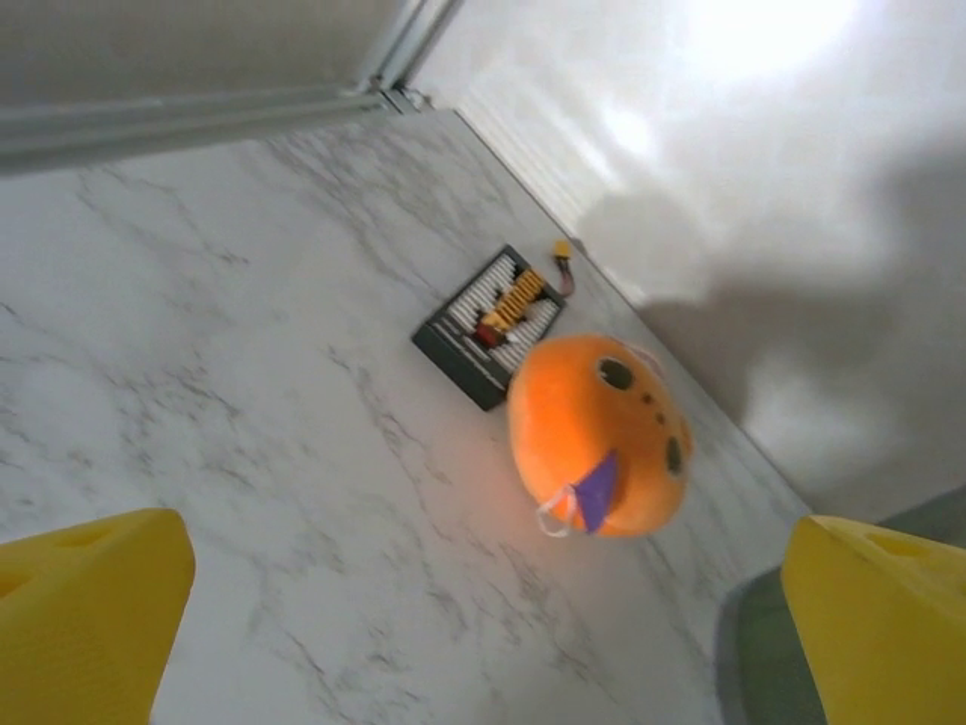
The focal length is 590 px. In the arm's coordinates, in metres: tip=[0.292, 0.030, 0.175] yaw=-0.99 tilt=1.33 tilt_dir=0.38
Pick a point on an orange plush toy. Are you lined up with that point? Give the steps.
Orange plush toy: at (598, 429)
Going straight down, the gripper lands at: (176, 716)
Gap right in the picture ≈ 0.134 m
Gap up in the picture ≈ 0.131 m
Picture right, in the arm's axes = (cos(yaw), sin(yaw)) = (cos(-0.99), sin(-0.99)) = (0.549, -0.836)
Picture up, in the arm's axes = (-sin(yaw), cos(yaw)) = (0.836, 0.549)
Move = gap right × picture right + gap up × picture up = 0.134 × (0.549, -0.836) + 0.131 × (0.836, 0.549) = (0.183, -0.040) m
Goal = tip + move = (0.292, 0.030) + (0.183, -0.040) = (0.475, -0.010) m
Distance to move = √(0.183² + (-0.040)²) = 0.187 m
Lined up (within 0.02 m)? 0.187 ≥ 0.02, so no
